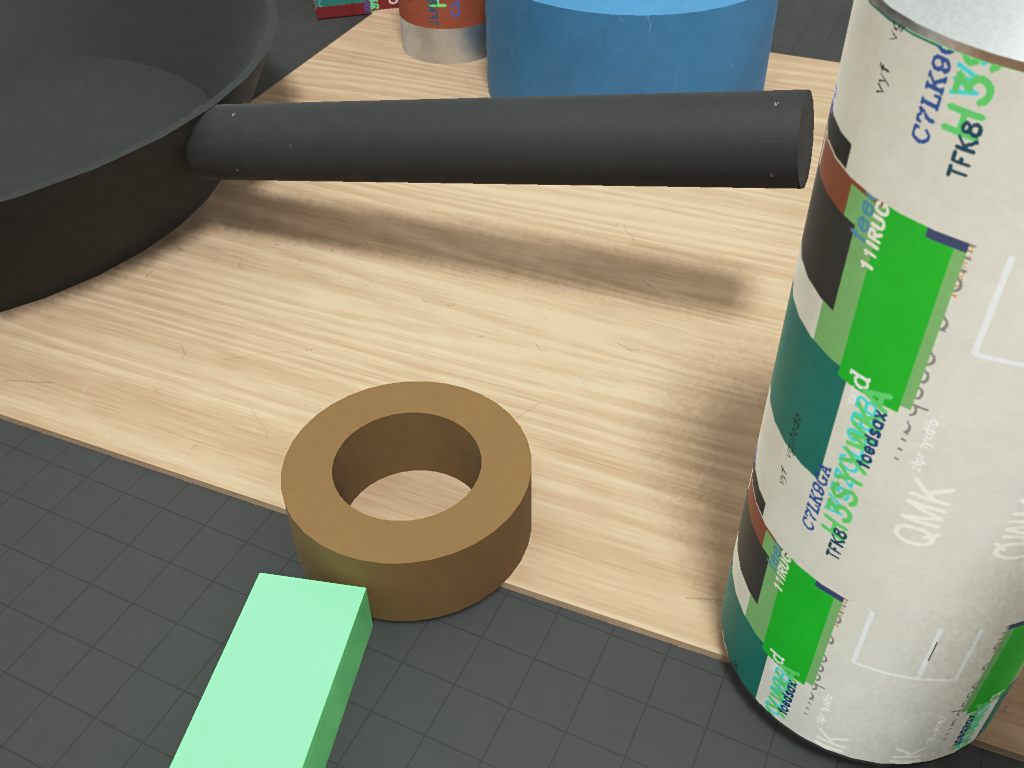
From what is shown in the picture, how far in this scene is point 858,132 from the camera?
0.114 meters

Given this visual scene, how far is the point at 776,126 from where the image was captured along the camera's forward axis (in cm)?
21.0

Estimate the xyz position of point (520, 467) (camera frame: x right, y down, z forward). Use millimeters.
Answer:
(2, 18, 206)

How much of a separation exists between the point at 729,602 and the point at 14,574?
154mm

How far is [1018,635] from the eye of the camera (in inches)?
5.82

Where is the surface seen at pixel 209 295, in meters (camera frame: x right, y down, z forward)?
(-0.089, -0.026, 0.287)

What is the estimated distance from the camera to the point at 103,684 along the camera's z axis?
19.3 centimetres

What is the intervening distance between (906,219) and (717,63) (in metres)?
0.246

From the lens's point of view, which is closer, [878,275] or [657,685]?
[878,275]

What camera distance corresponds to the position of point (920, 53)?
101 millimetres

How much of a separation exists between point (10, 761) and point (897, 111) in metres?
0.184

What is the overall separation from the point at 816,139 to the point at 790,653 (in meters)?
0.241

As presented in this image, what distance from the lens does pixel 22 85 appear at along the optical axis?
0.388 metres

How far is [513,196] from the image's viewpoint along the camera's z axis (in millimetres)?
327

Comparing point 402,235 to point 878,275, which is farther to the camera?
point 402,235

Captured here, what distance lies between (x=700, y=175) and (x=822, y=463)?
0.102 meters

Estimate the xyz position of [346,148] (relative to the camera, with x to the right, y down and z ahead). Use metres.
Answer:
(-0.044, -0.062, 0.257)

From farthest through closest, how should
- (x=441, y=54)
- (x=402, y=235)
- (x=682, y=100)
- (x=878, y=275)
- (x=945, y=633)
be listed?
1. (x=441, y=54)
2. (x=402, y=235)
3. (x=682, y=100)
4. (x=945, y=633)
5. (x=878, y=275)

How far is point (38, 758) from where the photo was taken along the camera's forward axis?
0.594ft

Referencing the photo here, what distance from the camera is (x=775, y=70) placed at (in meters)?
0.399

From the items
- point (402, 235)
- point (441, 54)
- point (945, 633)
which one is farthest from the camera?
point (441, 54)

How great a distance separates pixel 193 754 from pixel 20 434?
0.117 m
